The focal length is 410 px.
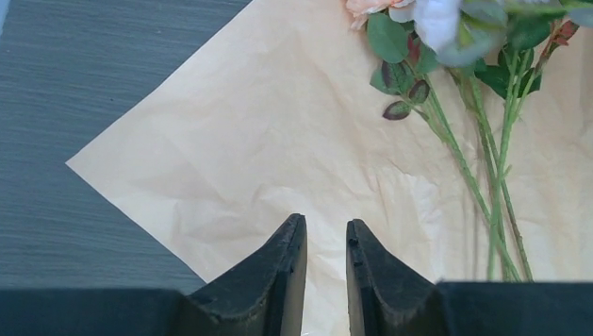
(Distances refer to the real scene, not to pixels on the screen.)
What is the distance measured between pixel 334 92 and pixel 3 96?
0.306 m

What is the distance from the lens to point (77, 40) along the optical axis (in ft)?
1.339

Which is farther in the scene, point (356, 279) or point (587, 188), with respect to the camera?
point (587, 188)

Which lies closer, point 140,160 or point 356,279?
point 356,279

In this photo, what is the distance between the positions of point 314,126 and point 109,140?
0.188 meters

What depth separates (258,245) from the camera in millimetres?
371

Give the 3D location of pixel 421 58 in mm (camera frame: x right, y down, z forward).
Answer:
(119, -103, 379)

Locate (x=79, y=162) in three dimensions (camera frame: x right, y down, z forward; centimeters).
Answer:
(-19.4, -0.4, 38.3)

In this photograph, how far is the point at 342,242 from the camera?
0.374 meters

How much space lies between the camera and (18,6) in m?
0.414

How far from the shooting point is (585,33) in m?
0.420

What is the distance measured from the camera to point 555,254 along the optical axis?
374mm

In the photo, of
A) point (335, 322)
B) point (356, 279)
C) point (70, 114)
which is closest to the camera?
point (356, 279)

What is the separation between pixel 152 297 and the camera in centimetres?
3.5

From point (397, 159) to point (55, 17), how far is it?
1.171 feet

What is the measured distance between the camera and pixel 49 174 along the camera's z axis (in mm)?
381

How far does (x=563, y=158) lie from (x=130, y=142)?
0.425 m

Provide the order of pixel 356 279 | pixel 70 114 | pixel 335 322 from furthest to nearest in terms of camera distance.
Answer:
pixel 70 114 > pixel 335 322 > pixel 356 279

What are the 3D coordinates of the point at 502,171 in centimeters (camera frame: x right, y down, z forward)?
(20.5, 0.3, 38.9)

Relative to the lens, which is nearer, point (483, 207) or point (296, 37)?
point (483, 207)

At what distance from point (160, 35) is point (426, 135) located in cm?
27.8

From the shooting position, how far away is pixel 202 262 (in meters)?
0.367

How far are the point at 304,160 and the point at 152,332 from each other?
35.5 centimetres
